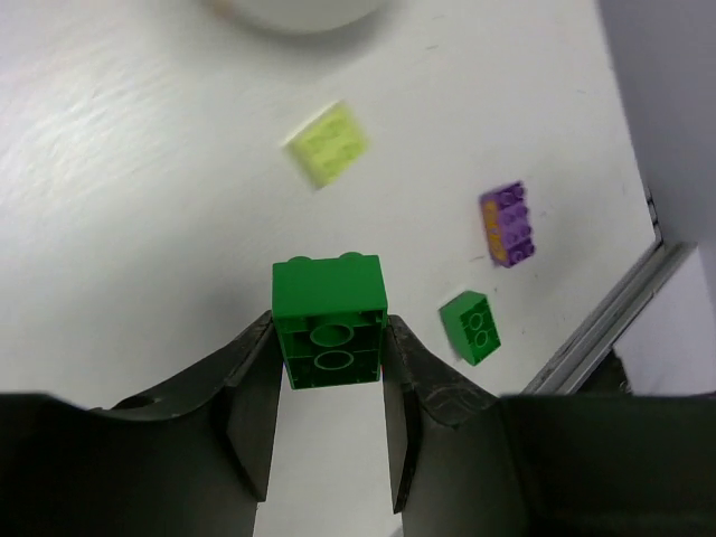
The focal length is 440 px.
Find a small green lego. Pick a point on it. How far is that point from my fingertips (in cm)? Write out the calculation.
Where the fingertips would meet: at (333, 322), depth ≈ 14.9 cm
Small green lego: at (465, 316), depth ≈ 33.4 cm
Forward = object depth - fingertip depth = 33.4 - 14.9 = 18.5 cm
Right of the fingertips ≈ 9.4 cm
Down from the fingertips ≈ 1.6 cm
Straight-line distance = sqrt(forward^2 + right^2 + down^2) = sqrt(18.5^2 + 9.4^2 + 1.6^2) = 20.8 cm
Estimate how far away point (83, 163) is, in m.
0.22
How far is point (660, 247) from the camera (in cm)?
51.6
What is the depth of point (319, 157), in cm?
25.9
